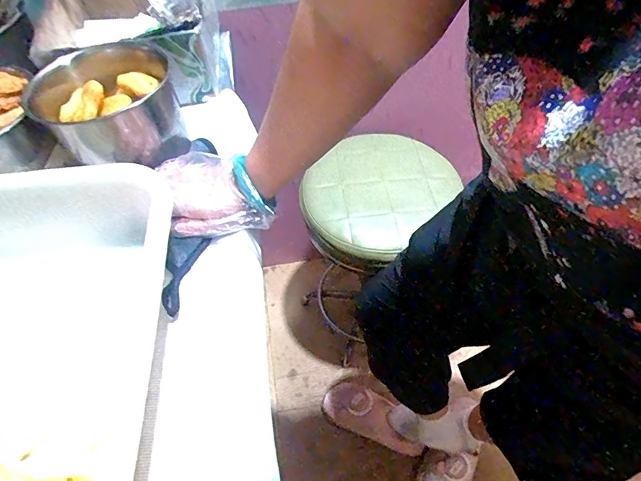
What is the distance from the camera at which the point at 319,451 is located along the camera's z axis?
3.396 feet

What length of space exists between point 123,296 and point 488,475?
0.908 meters

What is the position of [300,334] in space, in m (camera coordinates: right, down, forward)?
(-0.059, 0.279, 1.214)

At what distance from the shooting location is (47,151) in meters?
0.486

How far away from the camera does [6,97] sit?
0.480m

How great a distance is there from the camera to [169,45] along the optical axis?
51.2 centimetres

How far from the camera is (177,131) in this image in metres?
0.501

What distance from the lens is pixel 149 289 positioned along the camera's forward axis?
0.461 m

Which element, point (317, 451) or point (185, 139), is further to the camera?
point (317, 451)

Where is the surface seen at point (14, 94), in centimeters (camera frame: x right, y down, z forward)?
(-36.1, -17.2, 48.4)

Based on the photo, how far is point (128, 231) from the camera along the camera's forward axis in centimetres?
43.1

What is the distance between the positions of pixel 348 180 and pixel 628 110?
0.703m

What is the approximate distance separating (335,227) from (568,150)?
62.1 cm

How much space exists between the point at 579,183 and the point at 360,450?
40.80 inches

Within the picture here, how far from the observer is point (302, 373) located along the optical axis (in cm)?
114.6

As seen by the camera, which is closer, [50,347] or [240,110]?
[50,347]

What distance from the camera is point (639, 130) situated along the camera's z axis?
12.0 cm

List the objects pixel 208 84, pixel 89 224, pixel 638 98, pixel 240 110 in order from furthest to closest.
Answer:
pixel 240 110, pixel 208 84, pixel 89 224, pixel 638 98

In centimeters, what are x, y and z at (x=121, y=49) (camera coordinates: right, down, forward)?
(-24.6, -23.6, 50.8)

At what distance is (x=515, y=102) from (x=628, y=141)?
62 mm

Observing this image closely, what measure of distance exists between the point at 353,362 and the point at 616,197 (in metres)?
1.049

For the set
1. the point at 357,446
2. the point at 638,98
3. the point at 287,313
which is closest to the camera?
the point at 638,98

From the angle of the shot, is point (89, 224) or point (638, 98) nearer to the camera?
point (638, 98)
